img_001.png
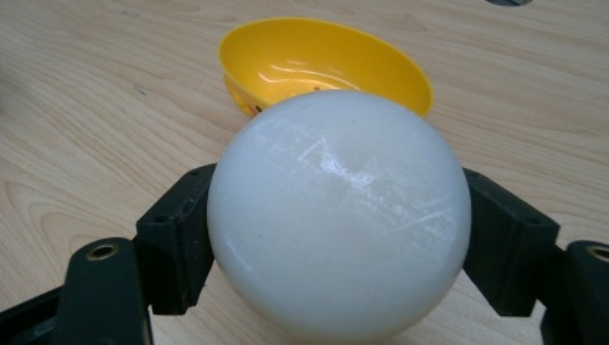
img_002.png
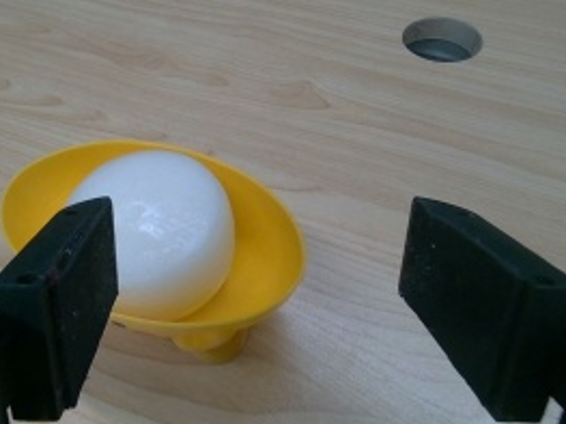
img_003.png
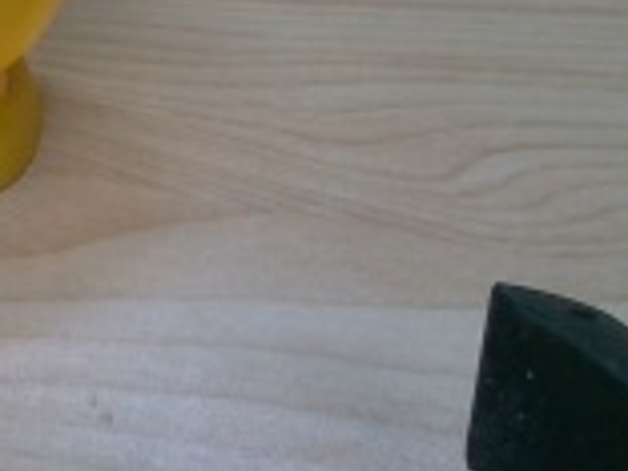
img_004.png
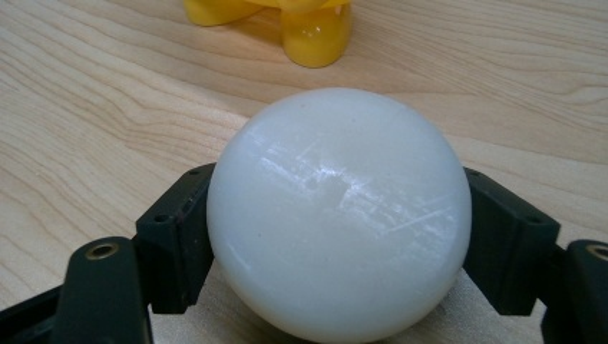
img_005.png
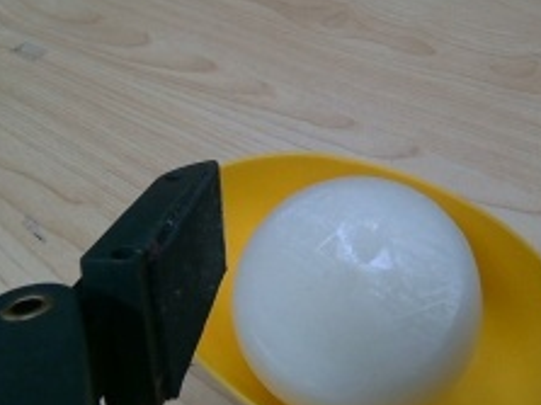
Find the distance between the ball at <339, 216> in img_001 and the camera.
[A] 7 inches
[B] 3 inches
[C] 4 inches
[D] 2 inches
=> B
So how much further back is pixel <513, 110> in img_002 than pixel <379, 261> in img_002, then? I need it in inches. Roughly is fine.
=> 2 inches.
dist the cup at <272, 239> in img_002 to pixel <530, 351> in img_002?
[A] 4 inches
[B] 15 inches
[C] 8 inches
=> A
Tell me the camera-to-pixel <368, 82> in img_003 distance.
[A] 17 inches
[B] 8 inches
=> B
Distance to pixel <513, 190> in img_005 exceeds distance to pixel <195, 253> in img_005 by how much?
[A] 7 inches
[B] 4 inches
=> B
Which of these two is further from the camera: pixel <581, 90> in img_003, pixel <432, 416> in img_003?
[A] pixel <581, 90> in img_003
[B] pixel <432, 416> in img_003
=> A
